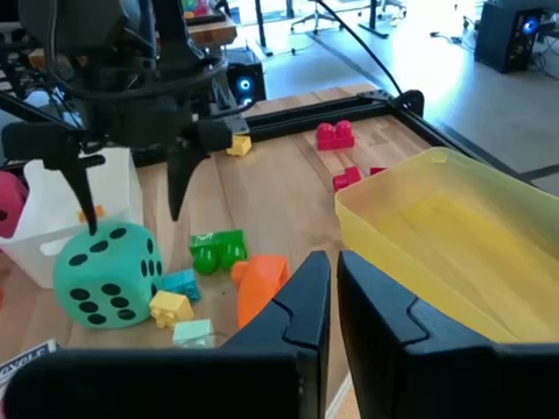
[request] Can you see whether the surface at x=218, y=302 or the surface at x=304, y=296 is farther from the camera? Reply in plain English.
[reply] The surface at x=218, y=302 sits farther back.
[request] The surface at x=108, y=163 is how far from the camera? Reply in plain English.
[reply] 58.3cm.
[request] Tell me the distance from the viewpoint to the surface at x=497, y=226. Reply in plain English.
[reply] Close to 44.5cm.
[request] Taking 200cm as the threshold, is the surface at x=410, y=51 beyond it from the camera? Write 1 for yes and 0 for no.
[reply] 1
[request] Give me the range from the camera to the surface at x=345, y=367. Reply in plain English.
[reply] About 33.2cm.
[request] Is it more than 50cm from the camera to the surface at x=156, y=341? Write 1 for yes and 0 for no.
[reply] 0
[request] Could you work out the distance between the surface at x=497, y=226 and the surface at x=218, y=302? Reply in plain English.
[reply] About 34.2cm apart.
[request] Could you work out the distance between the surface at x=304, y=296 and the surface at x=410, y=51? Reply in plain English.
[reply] 427.2cm or so.
